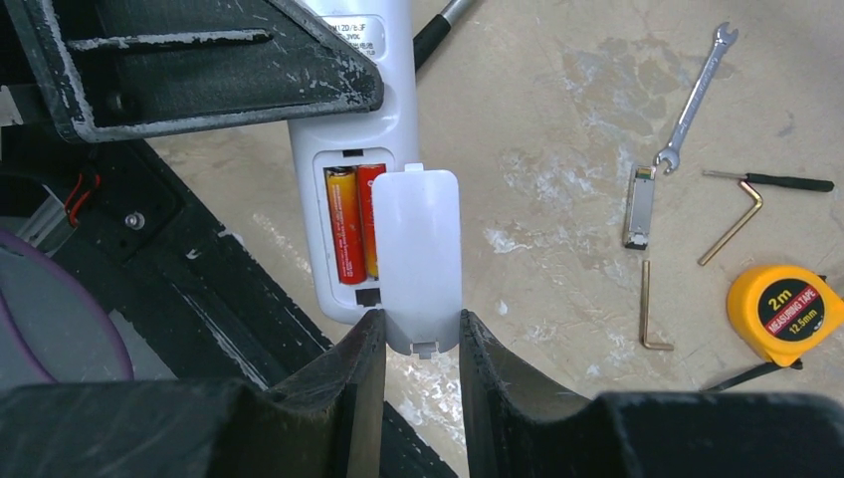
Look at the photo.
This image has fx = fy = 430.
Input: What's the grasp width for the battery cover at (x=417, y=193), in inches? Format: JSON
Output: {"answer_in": 1}
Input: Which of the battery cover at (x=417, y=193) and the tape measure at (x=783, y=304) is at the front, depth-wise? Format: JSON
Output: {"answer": "battery cover"}
